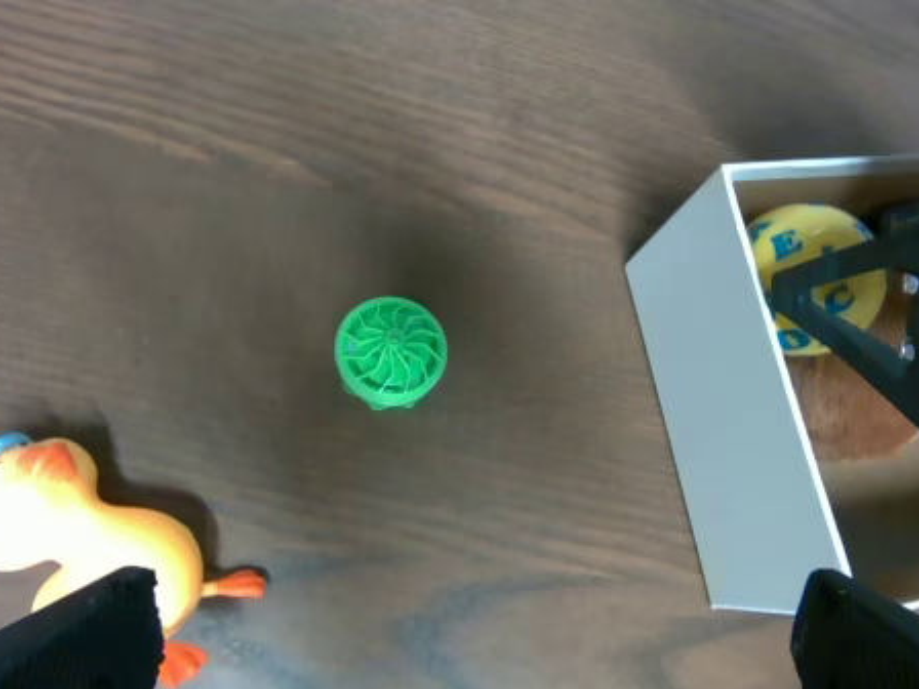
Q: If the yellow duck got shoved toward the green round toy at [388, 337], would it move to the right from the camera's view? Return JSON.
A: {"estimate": "yes"}
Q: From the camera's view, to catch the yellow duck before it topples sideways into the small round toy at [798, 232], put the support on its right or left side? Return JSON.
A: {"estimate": "right"}
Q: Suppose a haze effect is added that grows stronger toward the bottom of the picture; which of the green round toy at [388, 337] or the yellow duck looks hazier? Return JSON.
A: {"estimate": "the yellow duck"}
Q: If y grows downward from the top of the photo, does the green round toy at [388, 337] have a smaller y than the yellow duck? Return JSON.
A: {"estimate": "yes"}
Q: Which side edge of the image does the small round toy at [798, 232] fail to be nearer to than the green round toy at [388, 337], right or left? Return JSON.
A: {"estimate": "left"}
